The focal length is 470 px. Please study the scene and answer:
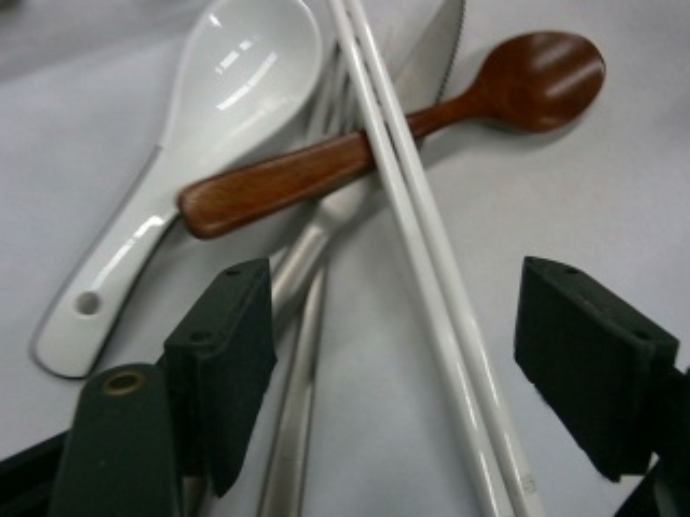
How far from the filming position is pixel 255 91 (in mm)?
154

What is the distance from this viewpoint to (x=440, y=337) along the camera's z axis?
15.4 centimetres

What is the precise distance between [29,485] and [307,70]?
0.136 m

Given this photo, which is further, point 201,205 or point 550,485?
point 550,485

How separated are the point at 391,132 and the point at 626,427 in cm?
10.9

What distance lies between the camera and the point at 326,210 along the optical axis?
0.479ft

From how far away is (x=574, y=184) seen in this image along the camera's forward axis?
0.620 ft

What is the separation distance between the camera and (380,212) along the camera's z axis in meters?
0.165

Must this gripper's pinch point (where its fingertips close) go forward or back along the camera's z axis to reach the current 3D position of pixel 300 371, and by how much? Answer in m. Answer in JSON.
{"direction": "forward", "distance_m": 0.025}

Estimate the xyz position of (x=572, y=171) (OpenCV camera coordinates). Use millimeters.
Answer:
(94, -36, 191)

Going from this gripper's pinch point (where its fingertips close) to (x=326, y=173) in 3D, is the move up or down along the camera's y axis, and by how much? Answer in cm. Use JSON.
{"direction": "up", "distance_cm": 3.3}

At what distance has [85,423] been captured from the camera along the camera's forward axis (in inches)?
2.27

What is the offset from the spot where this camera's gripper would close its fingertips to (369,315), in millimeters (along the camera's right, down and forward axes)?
(-5, 11, 39)

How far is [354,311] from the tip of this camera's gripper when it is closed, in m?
0.041

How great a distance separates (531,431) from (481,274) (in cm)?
5.5

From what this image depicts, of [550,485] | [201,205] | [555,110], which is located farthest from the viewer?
[555,110]

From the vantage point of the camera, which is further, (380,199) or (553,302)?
(380,199)

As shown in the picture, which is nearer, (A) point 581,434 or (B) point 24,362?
(A) point 581,434

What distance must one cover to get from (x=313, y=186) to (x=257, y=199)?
1.8cm

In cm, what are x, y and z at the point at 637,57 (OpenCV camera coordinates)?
(14.2, -9.8, 22.3)

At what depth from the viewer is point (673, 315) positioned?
18.0 cm

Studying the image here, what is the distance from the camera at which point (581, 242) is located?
0.592ft

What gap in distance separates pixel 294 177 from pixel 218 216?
2.5cm

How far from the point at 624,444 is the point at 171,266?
0.123 metres

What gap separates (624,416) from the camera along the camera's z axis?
0.235 feet

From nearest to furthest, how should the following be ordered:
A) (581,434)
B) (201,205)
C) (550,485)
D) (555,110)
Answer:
(581,434) → (201,205) → (550,485) → (555,110)

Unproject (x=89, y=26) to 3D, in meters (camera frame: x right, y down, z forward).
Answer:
(-0.088, -0.080, 0.162)
